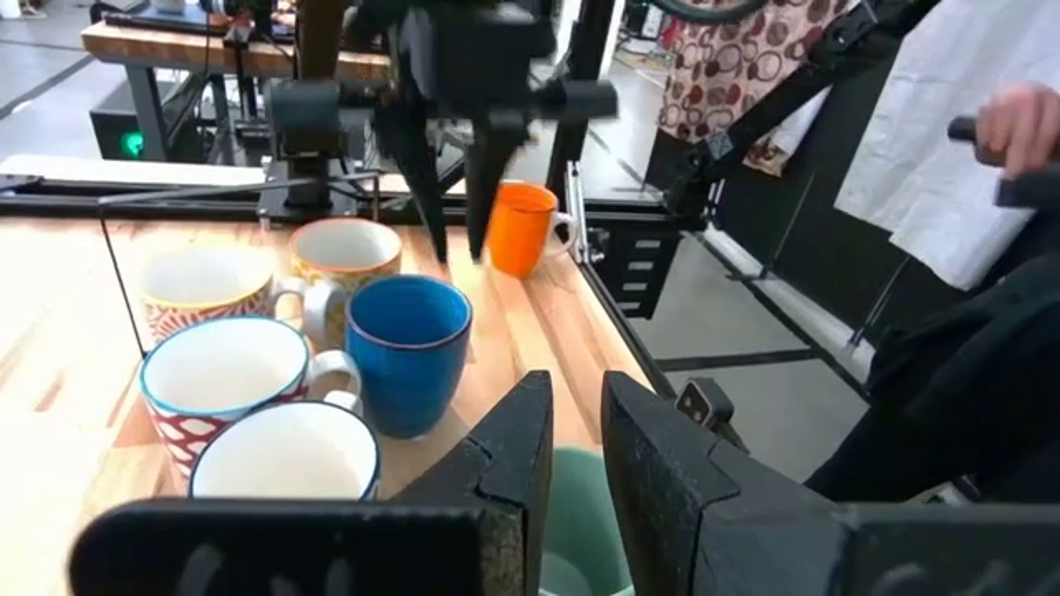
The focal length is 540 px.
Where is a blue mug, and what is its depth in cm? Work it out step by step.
Position in the image: (406, 312)
Edge pixels: (409, 275), (409, 437)
Size in the image = 437 - 275 = 162 px
True size ≈ 12.2 cm
Distance from the camera = focal length × true size / size in the image = 540 × 12.2 / 162 = 40.7 cm
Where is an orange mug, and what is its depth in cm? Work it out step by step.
Position in the image: (524, 221)
Edge pixels: (524, 276), (541, 186)
Size in the image = √((541 - 524)² + (276 - 186)²) = 92 px
True size ≈ 11.8 cm
Distance from the camera = focal length × true size / size in the image = 540 × 11.8 / 92 = 69.3 cm
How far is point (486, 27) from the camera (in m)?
0.219
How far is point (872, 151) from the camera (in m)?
2.202
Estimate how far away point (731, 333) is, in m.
2.341
